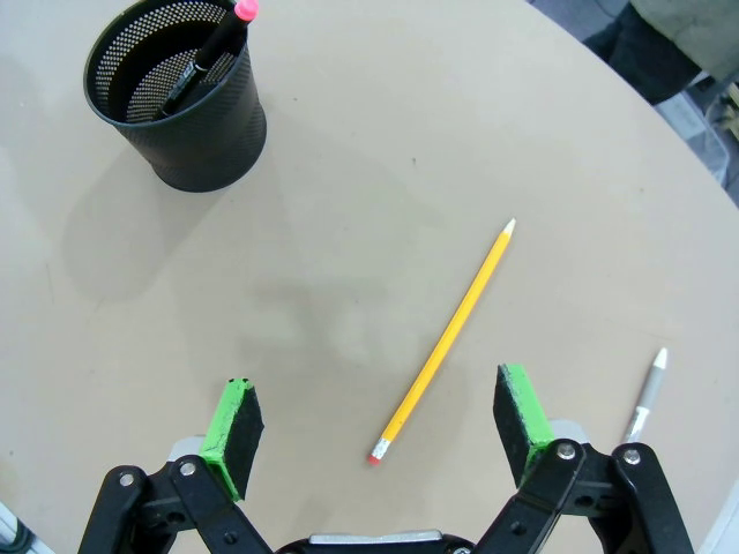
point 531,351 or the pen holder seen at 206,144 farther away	point 531,351
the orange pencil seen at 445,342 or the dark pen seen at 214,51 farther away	orange pencil
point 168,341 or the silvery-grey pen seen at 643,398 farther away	silvery-grey pen seen at 643,398
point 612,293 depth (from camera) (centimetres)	27.5
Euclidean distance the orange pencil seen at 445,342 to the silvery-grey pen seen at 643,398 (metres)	0.176
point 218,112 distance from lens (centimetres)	16.5
